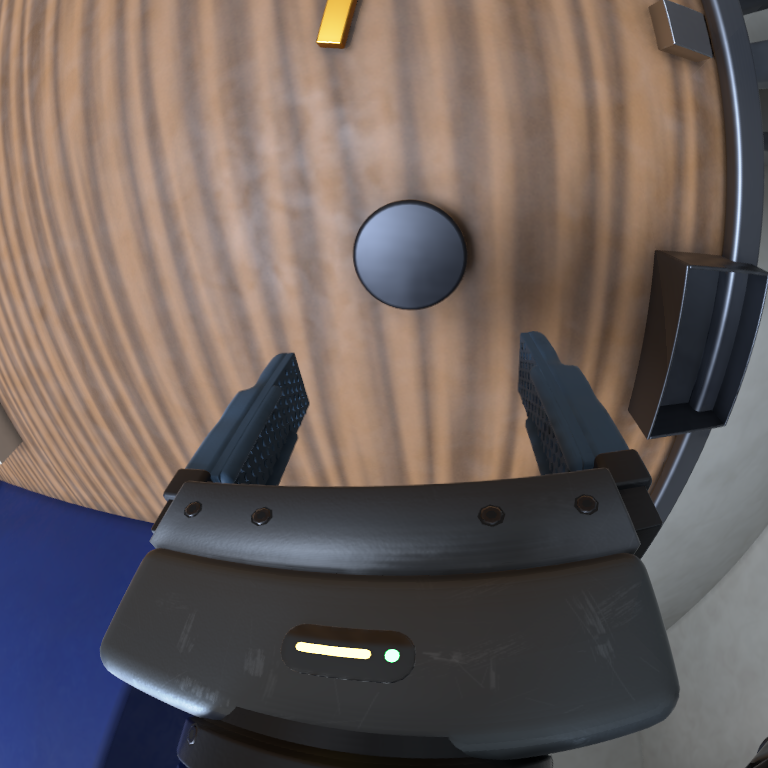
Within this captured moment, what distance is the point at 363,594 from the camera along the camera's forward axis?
0.157 feet

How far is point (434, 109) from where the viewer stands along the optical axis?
0.746 ft

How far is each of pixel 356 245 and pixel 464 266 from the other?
3.34 inches

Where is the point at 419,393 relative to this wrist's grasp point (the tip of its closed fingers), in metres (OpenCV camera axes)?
(0.027, 0.016, 0.219)

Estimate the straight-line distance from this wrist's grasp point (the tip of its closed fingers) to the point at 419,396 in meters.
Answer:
0.223

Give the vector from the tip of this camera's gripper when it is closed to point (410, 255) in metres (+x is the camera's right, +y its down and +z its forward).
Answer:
(0.010, -0.092, 0.111)

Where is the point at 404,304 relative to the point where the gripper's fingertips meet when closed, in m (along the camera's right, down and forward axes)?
(0.006, -0.058, 0.133)

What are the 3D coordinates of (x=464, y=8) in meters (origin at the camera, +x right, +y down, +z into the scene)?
(0.065, -0.302, 0.172)

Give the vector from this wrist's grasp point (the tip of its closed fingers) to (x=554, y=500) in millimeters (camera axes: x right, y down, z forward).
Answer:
(20, 27, -96)

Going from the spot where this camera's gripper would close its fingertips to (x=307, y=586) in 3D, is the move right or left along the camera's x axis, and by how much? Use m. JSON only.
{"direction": "left", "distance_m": 0.022}

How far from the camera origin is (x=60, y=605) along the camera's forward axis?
16.15 inches

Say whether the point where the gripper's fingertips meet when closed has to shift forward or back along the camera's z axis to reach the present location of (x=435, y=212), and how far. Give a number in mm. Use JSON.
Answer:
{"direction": "forward", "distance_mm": 91}

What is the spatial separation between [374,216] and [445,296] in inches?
3.31

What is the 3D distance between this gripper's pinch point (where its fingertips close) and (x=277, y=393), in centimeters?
5.6

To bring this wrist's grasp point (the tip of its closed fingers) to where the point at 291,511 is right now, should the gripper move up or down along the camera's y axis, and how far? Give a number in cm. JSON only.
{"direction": "down", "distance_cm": 3.1}

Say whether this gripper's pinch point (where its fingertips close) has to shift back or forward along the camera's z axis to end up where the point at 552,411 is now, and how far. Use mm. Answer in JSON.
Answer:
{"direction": "back", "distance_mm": 58}

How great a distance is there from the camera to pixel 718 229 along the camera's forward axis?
23.0 cm

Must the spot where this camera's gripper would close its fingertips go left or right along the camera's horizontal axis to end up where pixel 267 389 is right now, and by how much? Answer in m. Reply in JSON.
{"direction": "left", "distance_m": 0.053}

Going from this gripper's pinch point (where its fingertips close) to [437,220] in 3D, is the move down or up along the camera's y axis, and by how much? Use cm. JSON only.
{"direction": "up", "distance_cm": 11.5}

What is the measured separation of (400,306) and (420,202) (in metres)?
0.085
